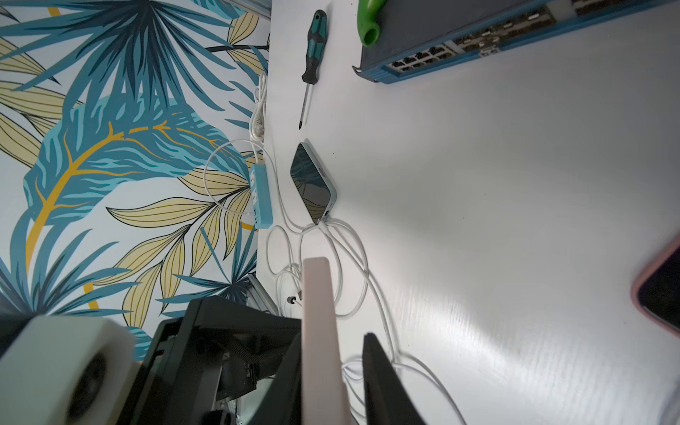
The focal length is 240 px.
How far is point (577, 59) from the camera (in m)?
0.155
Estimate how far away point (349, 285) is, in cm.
34.8
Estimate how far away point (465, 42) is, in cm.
18.9
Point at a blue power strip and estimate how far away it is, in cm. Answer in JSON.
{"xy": [258, 171], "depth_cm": 63.0}
